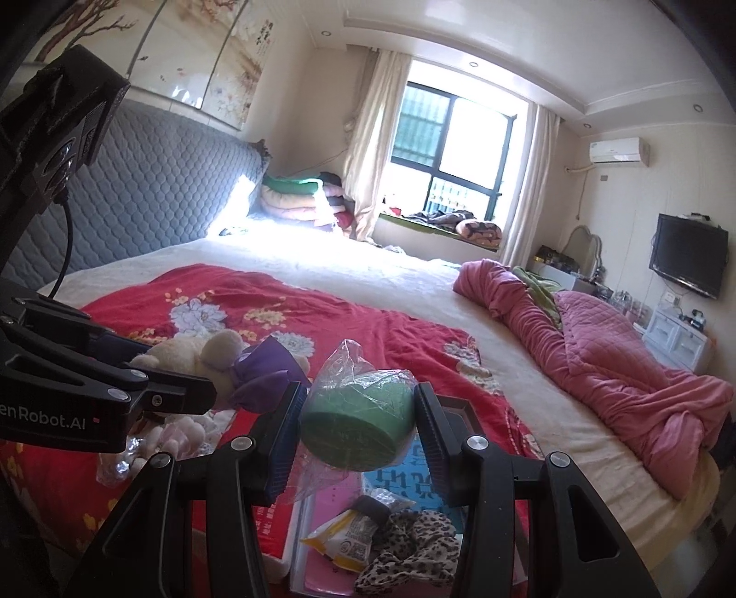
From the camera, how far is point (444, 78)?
250.3 centimetres

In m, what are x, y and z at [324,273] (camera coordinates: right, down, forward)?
(-0.136, -0.151, 1.018)

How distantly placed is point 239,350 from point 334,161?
2.938 metres

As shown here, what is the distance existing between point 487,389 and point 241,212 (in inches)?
64.04

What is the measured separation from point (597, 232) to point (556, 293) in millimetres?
2178

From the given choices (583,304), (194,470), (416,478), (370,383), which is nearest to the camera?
(194,470)

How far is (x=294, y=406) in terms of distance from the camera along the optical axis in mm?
99

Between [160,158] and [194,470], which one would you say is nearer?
[194,470]

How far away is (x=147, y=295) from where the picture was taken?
50.8cm

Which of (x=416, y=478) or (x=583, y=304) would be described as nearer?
(x=416, y=478)

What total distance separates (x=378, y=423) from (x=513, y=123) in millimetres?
4353

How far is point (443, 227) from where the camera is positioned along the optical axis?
10.117 ft

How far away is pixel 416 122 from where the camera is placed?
10.090 feet

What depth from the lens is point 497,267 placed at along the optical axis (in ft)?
3.630

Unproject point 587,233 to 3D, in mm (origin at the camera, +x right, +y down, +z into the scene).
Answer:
(2588, -937, 2417)

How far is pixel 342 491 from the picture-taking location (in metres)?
0.256

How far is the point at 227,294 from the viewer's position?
62.4cm
